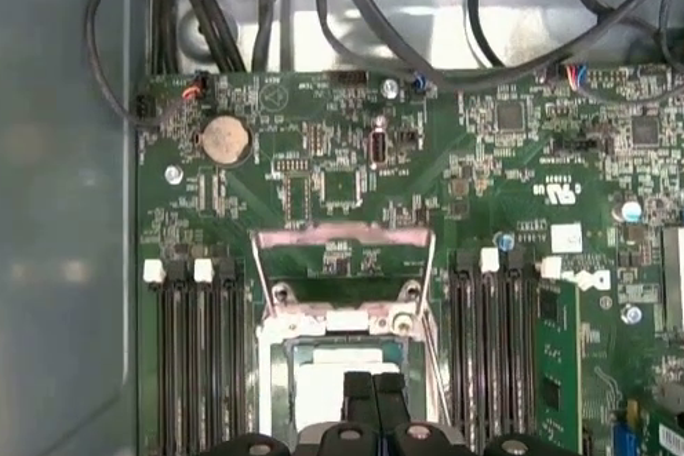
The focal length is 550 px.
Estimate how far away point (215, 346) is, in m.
0.231
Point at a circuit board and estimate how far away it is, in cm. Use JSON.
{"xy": [546, 190], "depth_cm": 23.4}
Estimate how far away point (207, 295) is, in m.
0.230
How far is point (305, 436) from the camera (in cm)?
11.8
